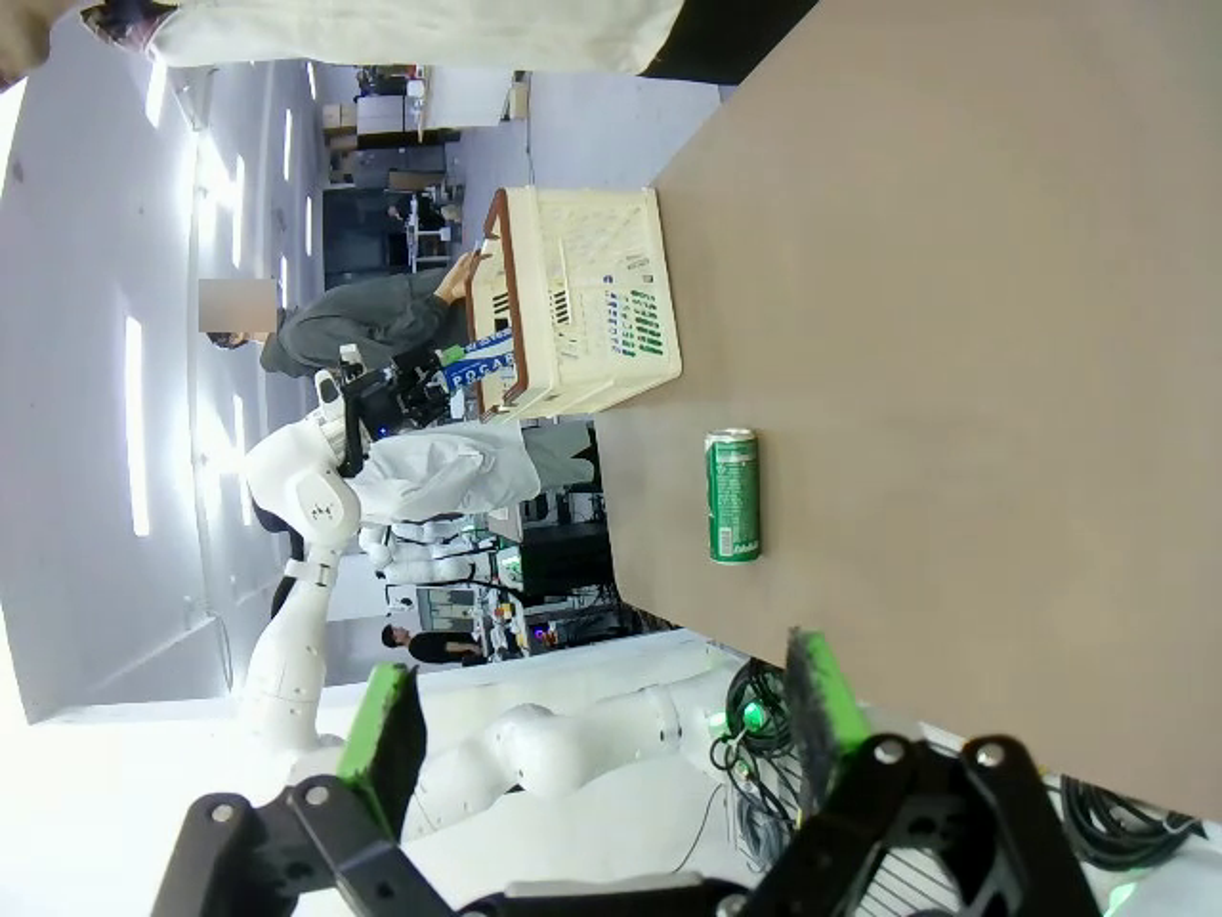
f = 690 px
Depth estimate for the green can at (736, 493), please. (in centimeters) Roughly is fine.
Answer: 67 cm
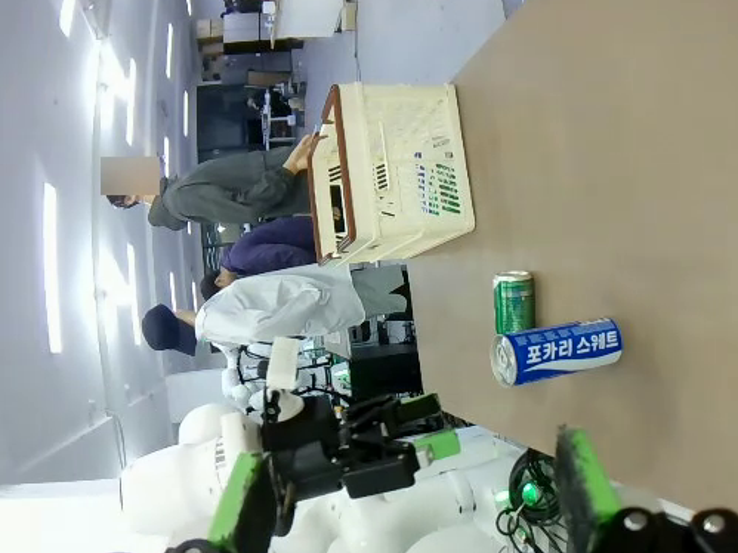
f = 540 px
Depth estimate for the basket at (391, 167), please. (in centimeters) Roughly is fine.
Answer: 79 cm
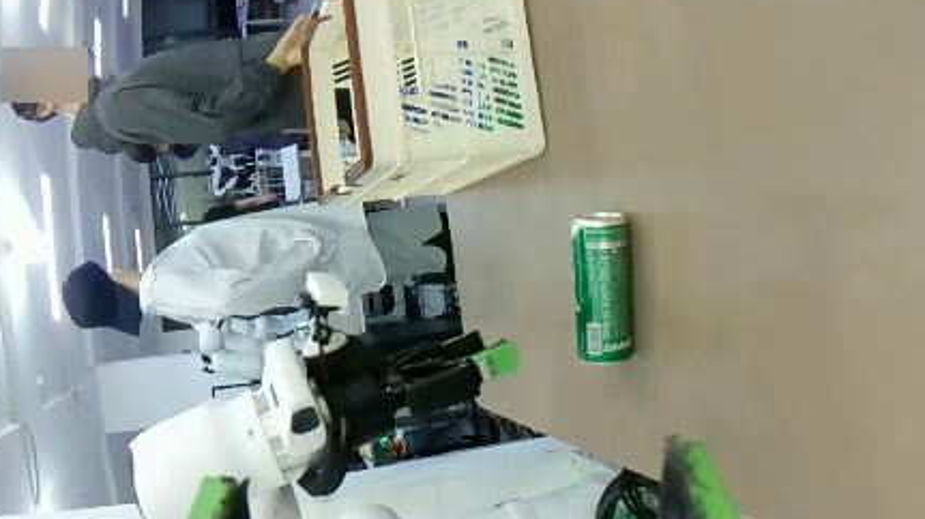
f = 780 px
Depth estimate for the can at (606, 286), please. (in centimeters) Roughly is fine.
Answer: 67 cm
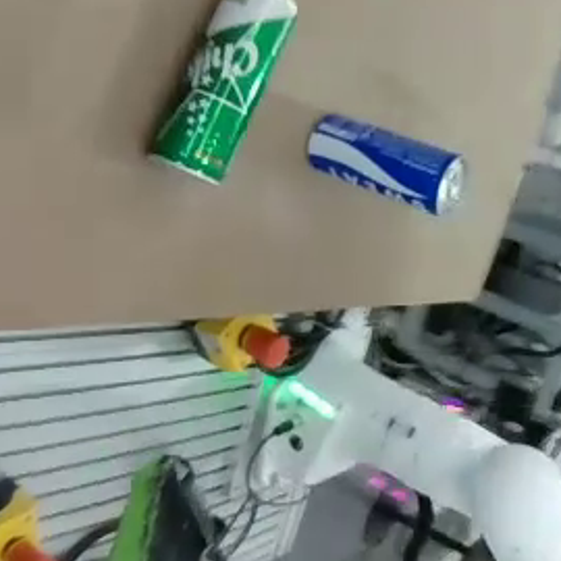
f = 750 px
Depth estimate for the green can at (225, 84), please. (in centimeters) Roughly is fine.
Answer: 47 cm
